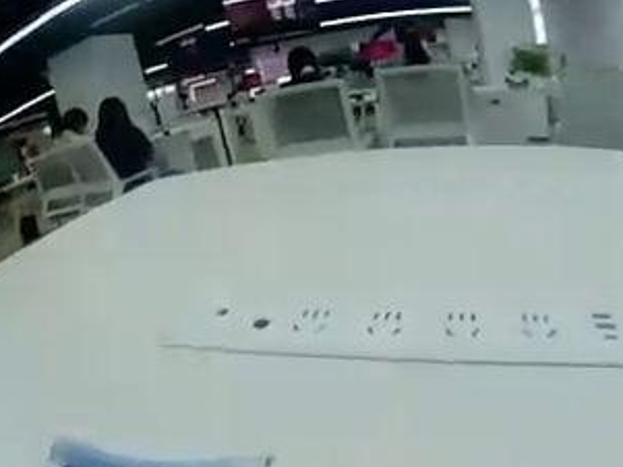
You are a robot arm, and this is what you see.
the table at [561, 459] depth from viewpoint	0.13 m.
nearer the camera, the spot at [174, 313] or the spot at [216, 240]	The spot at [174, 313].
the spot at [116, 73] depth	4.73 m.
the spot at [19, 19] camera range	3.50 m.
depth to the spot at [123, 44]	4.74 m.
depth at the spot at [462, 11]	4.95 m.
